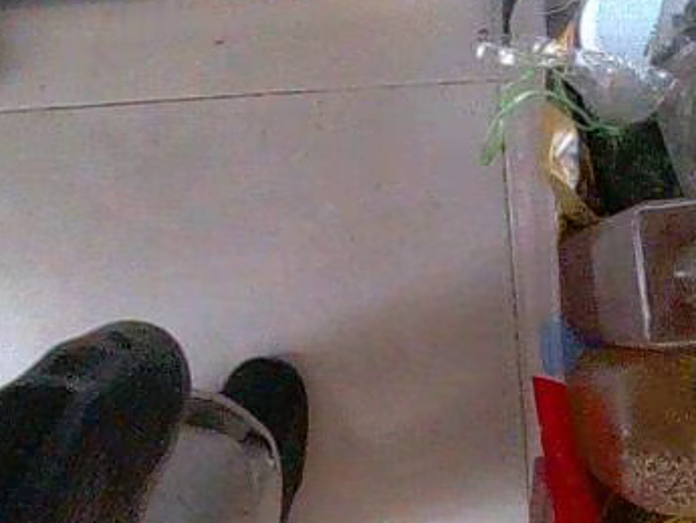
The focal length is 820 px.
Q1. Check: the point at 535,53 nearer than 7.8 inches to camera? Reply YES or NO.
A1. NO

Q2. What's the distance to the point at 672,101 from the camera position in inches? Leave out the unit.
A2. 16.2

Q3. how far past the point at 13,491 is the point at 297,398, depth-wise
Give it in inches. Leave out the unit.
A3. 21.9

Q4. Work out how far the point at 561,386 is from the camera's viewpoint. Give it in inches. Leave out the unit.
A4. 16.5

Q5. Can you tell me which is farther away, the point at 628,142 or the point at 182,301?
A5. point at 182,301

